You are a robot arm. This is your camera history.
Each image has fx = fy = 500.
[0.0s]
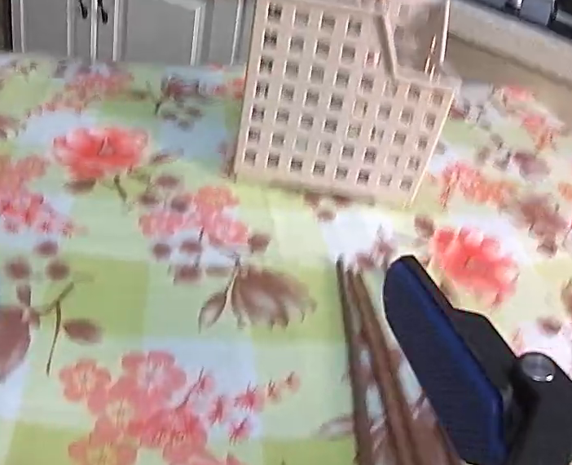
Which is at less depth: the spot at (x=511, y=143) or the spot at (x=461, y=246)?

the spot at (x=461, y=246)

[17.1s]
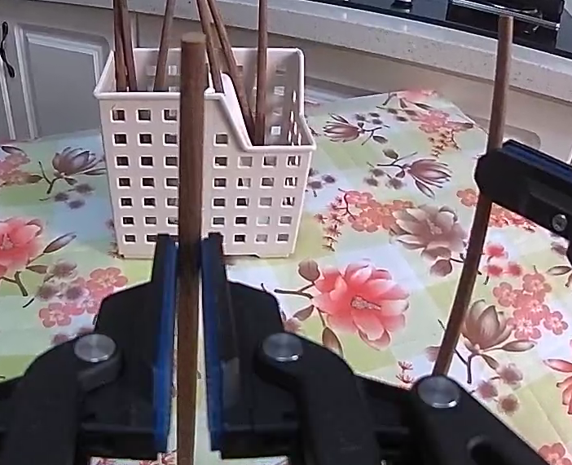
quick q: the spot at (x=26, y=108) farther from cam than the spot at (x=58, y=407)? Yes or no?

yes

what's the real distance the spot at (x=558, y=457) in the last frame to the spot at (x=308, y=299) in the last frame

approx. 22.7 cm

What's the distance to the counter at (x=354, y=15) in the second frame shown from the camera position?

approx. 66.0 cm

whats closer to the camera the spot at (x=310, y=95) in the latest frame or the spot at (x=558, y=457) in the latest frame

the spot at (x=558, y=457) in the latest frame

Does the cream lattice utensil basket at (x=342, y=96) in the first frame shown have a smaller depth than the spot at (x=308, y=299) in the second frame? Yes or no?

yes

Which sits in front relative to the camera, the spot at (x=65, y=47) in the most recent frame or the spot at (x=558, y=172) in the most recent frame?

the spot at (x=558, y=172) in the most recent frame

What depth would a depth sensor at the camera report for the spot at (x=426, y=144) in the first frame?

approx. 34.9 cm

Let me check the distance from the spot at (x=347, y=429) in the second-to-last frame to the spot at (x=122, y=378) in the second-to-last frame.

approx. 11.2 cm

